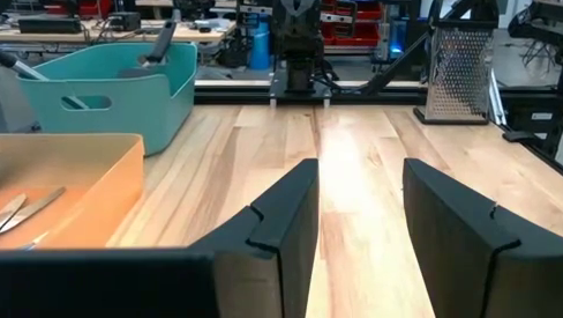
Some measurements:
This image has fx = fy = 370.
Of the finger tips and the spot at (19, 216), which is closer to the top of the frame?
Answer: The finger tips.
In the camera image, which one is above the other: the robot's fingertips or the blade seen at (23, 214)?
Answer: The robot's fingertips.
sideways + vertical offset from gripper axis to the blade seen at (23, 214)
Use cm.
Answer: 33.4 cm to the left, 17.9 cm down.
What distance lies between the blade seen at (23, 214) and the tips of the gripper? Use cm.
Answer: 44.5 cm.
